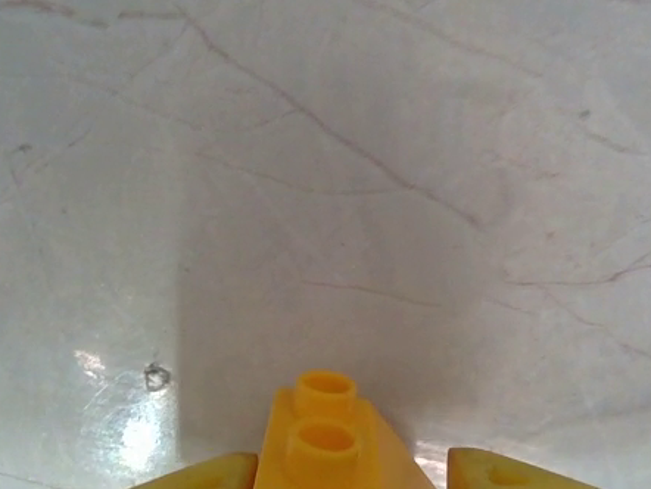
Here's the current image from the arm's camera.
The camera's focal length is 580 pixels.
Work out how far point (522, 58) is from the camera's viewpoint. Report lengths in centimetres. Leave out the unit.
10

How far apart are point (41, 445) and point (500, 106) in real space, point to point (centimetres)? Leave out the unit.
10

what is distance of point (458, 254) to the camera
Report lengths in centimetres. Leave out the unit.
10

Guess how far point (500, 124) is from the lens. Report lengths in centimetres. Leave out the unit.
10

